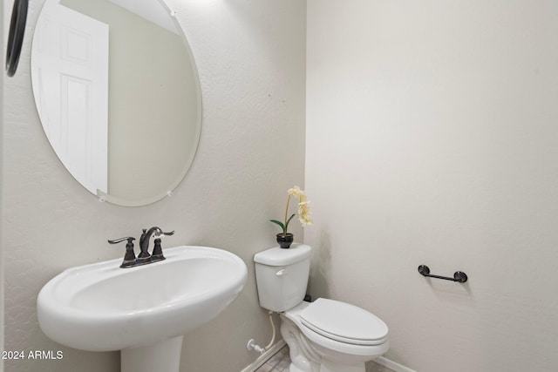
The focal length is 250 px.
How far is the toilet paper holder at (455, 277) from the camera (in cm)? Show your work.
Endpoints: (417, 269), (468, 278)
Physical size ≈ 25.0 cm
Apparent size = √((468 − 417)² + (278 − 269)²) = 52 px
Distance from the camera = focal length × physical size / apparent size = 250 × 25.0 / 52 = 120.2 cm
